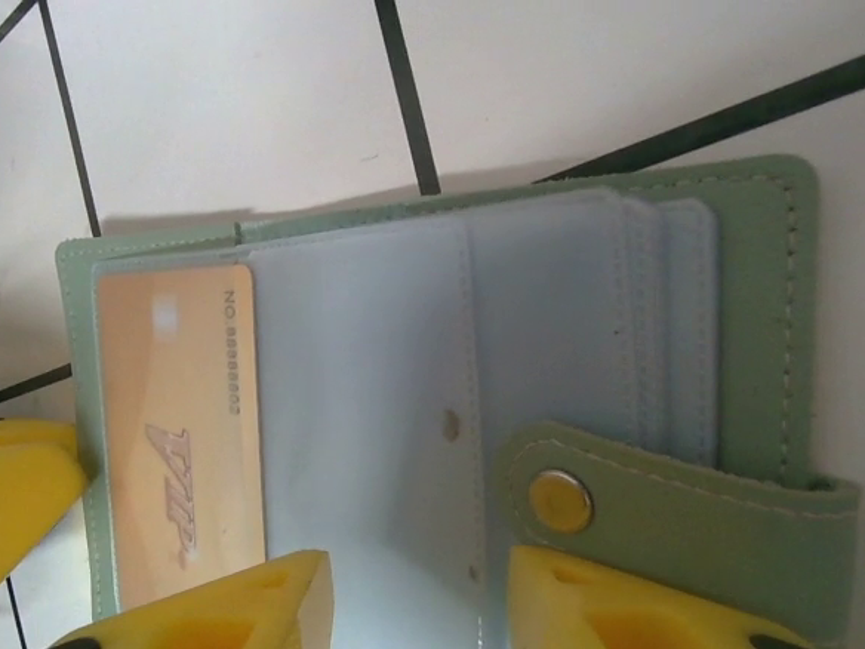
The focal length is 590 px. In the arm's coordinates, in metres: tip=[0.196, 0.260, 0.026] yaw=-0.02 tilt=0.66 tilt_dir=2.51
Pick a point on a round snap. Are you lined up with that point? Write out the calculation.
Round snap: at (560, 500)
Where the gripper would land if it went straight down: (448, 556)
Error right in the image: about 0.021 m
Error up in the image: about 0.014 m
Image right, in the arm's axes = (cos(yaw), sin(yaw)) = (cos(-0.02), sin(-0.02)) = (1.000, -0.020)
Image up, in the arm's axes = (-sin(yaw), cos(yaw)) = (0.020, 1.000)
Move = error right * image right + error up * image up = 0.021 * (1.000, -0.020) + 0.014 * (0.020, 1.000) = (0.021, 0.014) m
New position = tip + move = (0.196, 0.260) + (0.021, 0.014) = (0.217, 0.274) m
Distance to move = sqrt(0.021^2 + 0.014^2) = 0.025 m
Lined up (within 0.02 m)? 0.025 >= 0.02, so no
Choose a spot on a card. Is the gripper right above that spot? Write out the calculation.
Card: at (178, 326)
Where the gripper would land if it went straight down: (448, 556)
Error right in the image: about -0.066 m
Error up in the image: about 0.040 m
Image right, in the arm's axes = (cos(yaw), sin(yaw)) = (cos(-0.02), sin(-0.02)) = (1.000, -0.020)
Image up, in the arm's axes = (-sin(yaw), cos(yaw)) = (0.020, 1.000)
Move = error right * image right + error up * image up = -0.066 * (1.000, -0.020) + 0.040 * (0.020, 1.000) = (-0.065, 0.041) m
New position = tip + move = (0.196, 0.260) + (-0.065, 0.041) = (0.131, 0.301) m
Distance to move = sqrt((-0.065)^2 + 0.041^2) = 0.077 m
Lined up (within 0.02 m)? 0.077 >= 0.02, so no
